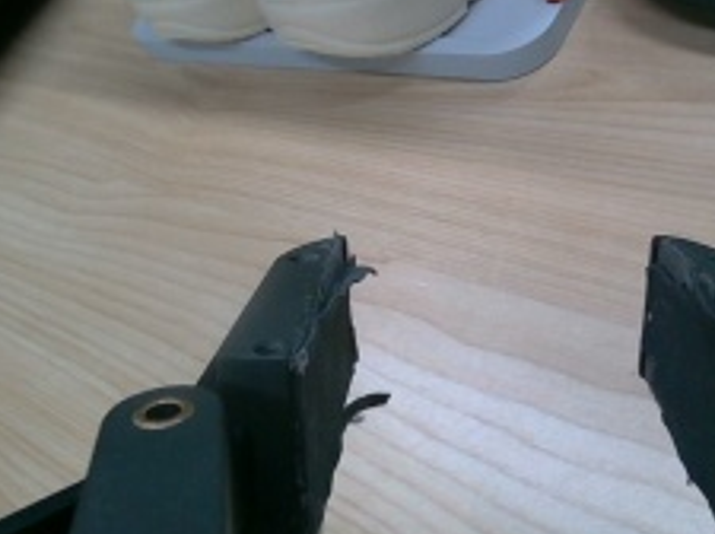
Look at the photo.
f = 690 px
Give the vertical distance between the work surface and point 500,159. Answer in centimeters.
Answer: roughly 0.0 centimeters
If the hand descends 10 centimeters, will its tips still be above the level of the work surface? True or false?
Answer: false
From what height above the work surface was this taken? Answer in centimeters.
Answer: roughly 16.6 centimeters
